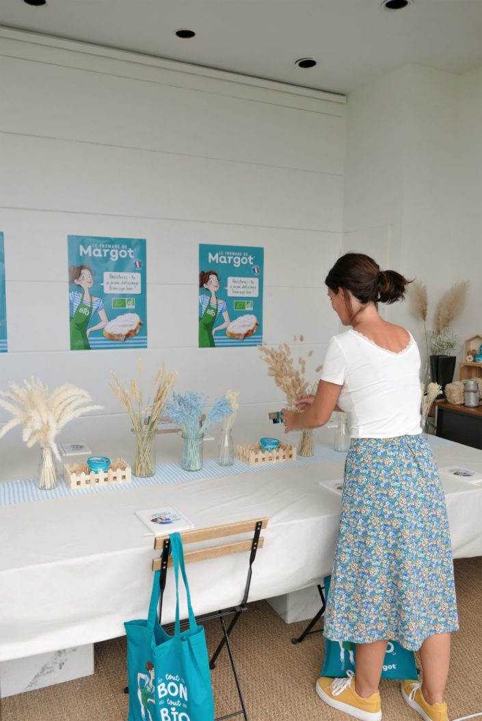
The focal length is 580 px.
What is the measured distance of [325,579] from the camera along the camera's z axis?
2221mm

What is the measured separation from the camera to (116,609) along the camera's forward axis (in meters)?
1.76

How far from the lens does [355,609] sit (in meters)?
1.94

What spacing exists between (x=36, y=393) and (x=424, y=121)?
3.59 metres

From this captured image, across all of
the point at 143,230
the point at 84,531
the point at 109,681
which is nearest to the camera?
the point at 84,531

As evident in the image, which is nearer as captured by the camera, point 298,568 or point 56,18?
point 298,568

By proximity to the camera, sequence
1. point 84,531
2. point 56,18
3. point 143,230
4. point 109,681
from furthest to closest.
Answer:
point 143,230 → point 56,18 → point 109,681 → point 84,531

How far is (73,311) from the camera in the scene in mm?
4102

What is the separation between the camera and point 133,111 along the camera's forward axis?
4.14m

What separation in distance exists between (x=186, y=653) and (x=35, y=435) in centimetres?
97

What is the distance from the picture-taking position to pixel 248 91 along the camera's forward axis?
4504 millimetres

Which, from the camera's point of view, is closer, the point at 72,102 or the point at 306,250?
the point at 72,102

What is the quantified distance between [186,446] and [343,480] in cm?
68

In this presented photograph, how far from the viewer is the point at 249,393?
479 cm

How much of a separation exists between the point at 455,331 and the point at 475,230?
0.76 m

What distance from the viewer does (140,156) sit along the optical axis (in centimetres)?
421

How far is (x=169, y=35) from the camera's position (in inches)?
150

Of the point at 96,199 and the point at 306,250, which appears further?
the point at 306,250

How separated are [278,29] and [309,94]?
3.57 feet

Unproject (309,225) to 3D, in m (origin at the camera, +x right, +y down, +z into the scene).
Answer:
(0.57, -1.13, 4.88)

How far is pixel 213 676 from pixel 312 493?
802 millimetres

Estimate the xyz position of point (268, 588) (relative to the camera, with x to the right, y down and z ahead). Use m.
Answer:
(0.09, 0.78, 1.99)

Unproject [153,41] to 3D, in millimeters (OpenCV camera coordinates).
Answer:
(-585, -2133, 3898)
